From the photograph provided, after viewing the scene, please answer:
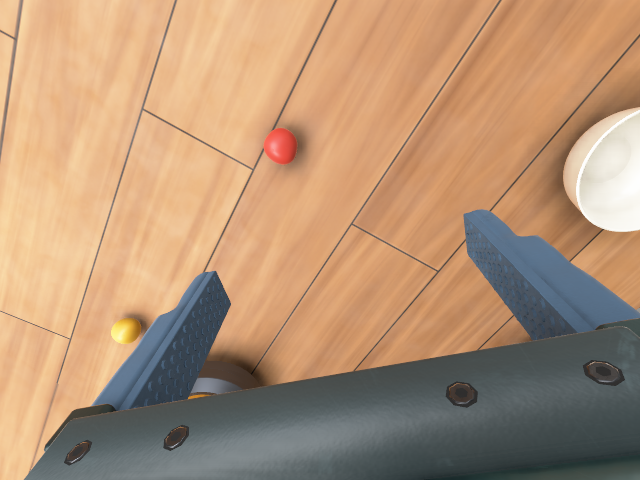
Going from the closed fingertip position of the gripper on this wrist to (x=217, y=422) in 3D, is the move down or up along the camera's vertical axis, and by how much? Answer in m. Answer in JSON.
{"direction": "down", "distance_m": 0.023}

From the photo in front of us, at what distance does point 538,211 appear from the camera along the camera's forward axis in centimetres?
39.2

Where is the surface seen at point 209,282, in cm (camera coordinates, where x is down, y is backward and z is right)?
(1.9, -14.8, -4.8)

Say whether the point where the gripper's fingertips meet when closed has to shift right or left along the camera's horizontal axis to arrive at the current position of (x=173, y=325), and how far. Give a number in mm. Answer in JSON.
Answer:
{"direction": "left", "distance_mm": 61}

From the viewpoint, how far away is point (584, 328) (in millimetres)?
74

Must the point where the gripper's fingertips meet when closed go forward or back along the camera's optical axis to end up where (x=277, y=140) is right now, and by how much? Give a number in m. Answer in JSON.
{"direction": "forward", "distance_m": 0.185}

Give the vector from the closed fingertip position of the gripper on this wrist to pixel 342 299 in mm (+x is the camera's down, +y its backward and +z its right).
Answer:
(70, -302, 22)

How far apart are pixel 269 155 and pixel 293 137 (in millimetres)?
31

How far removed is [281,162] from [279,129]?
33mm

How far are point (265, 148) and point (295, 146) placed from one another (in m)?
0.03

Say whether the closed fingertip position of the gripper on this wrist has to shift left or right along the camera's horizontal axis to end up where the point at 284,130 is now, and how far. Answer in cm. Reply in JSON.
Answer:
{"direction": "left", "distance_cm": 4.4}

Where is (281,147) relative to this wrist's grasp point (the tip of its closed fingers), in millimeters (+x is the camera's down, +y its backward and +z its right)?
(-103, -186, -47)

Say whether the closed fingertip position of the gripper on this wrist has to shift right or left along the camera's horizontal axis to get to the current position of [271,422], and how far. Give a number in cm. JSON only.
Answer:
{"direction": "left", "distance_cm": 1.7}

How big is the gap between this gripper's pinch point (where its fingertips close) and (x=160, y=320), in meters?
0.07

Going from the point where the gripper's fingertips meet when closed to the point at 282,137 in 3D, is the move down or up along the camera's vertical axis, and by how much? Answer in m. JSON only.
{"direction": "up", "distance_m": 0.113}

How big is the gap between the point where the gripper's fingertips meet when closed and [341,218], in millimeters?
255

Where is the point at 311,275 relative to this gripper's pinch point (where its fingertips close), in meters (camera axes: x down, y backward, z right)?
(0.036, -0.288, -0.019)

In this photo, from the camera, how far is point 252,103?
1.156 feet

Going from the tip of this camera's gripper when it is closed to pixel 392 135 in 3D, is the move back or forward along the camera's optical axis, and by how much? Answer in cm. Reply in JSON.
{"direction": "forward", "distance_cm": 20.9}

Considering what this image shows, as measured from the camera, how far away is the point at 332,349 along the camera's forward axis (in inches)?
19.42
